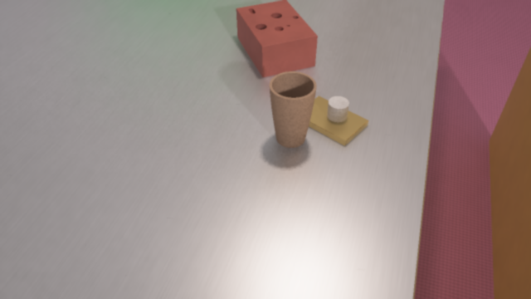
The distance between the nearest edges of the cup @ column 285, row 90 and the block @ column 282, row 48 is 5.4 inches.
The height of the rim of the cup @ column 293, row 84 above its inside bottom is 3.8 inches.
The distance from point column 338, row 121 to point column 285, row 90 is 4.1 inches.
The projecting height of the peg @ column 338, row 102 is 1.1 inches.
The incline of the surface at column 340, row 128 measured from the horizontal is 0°.
